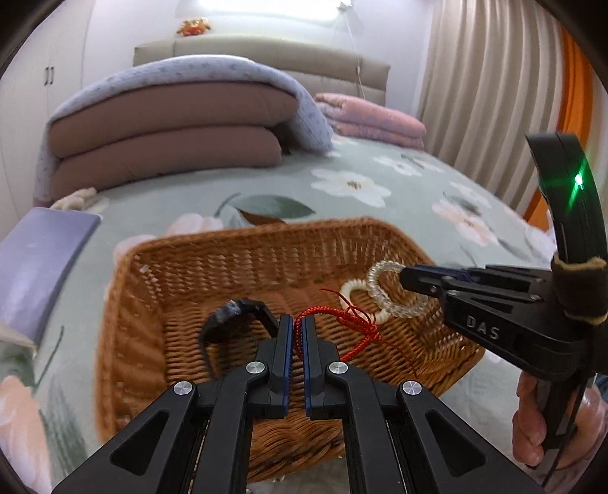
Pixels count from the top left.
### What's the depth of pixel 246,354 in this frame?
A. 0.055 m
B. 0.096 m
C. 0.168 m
C

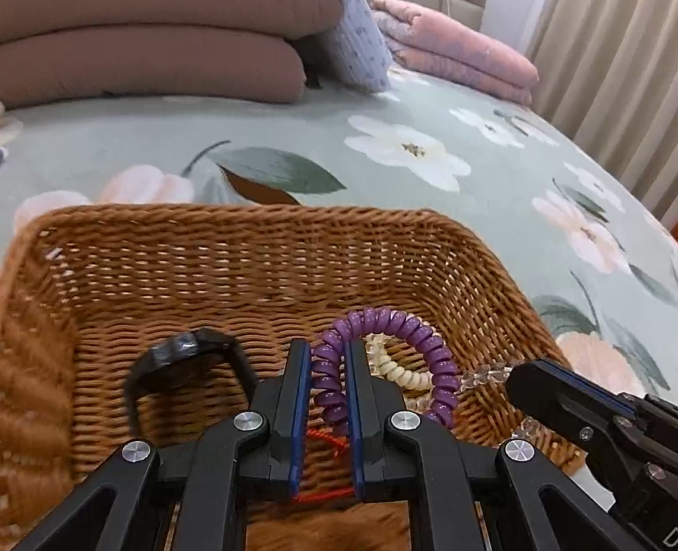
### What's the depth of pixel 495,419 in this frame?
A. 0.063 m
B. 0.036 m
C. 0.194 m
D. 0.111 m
C

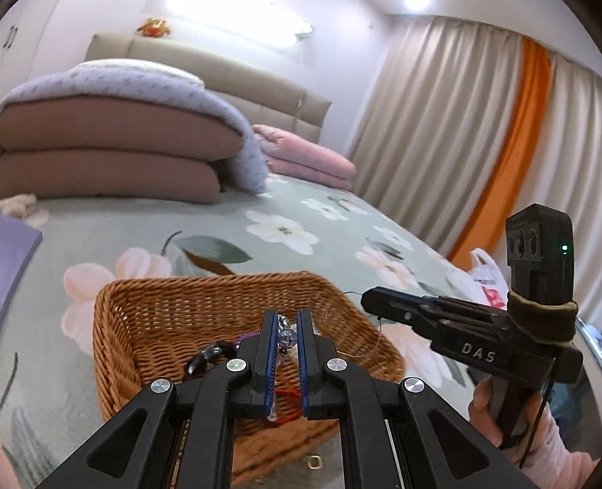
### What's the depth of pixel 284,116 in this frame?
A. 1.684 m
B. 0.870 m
A

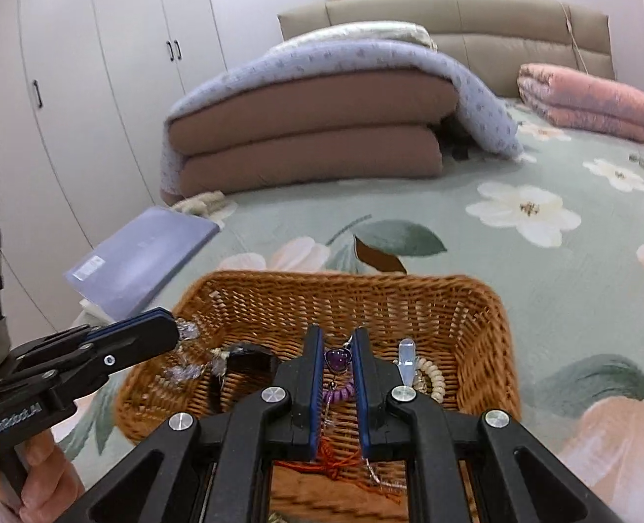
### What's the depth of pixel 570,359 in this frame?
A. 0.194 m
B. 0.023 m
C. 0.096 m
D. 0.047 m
A

